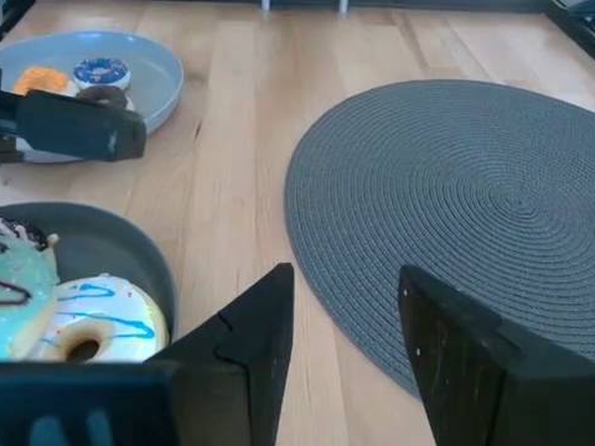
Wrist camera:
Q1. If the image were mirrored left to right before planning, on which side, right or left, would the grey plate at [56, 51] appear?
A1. Right.

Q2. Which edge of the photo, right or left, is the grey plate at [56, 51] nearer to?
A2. Left.

